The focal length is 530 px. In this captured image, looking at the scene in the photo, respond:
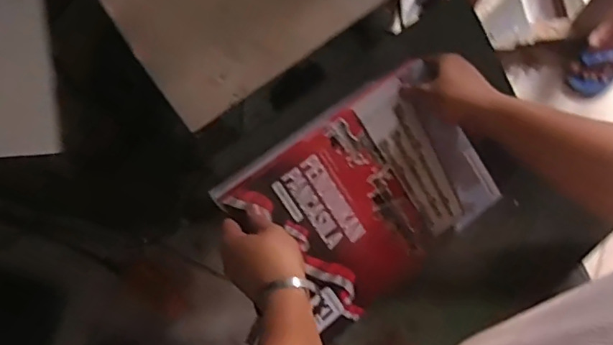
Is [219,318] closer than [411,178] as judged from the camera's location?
No

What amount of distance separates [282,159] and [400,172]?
14.7cm

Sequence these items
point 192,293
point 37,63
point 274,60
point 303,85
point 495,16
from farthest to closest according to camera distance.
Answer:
point 495,16 → point 192,293 → point 303,85 → point 274,60 → point 37,63

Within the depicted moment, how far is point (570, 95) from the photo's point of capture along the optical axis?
4.136ft

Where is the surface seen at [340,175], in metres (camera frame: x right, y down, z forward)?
(0.040, 0.004, 0.630)

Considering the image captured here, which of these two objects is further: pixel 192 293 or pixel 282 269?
pixel 192 293

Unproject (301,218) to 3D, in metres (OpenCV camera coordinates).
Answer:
(-0.006, 0.054, 0.621)

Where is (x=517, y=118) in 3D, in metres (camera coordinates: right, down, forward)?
(0.210, -0.054, 0.533)

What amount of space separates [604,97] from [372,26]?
660 millimetres

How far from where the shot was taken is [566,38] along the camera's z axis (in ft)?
3.975

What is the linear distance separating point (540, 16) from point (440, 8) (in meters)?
0.467

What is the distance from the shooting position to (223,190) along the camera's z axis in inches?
23.82

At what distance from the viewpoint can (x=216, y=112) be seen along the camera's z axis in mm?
554

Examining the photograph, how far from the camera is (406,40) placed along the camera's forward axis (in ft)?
3.098

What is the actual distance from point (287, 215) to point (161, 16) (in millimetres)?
256

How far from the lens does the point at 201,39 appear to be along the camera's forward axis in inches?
21.24

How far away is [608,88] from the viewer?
1246mm

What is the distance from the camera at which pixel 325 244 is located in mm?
629

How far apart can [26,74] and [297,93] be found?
51.7cm

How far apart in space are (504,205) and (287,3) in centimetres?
37.6

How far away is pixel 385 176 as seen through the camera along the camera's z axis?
645 millimetres

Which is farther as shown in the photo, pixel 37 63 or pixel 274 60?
pixel 274 60

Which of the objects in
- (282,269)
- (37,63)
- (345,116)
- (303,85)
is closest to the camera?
(37,63)
